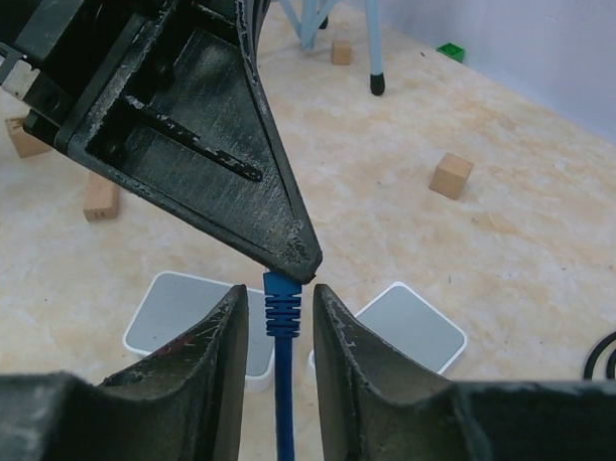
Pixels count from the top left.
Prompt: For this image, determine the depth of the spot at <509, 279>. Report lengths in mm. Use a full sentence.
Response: From where the picture was taken, the spot at <509, 279> is about 384 millimetres away.

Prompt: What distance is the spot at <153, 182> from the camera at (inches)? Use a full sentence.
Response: The camera sees the spot at <153, 182> at a depth of 5.4 inches.

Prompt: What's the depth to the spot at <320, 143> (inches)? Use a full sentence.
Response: The camera sees the spot at <320, 143> at a depth of 19.5 inches.

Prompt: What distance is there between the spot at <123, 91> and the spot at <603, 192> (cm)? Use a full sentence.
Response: A straight line from the spot at <123, 91> to the spot at <603, 192> would be 51.6 centimetres long.

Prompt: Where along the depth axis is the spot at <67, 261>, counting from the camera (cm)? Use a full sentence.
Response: Along the camera's viewing axis, the spot at <67, 261> is 35.3 centimetres out.

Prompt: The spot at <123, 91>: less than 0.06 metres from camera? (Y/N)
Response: N

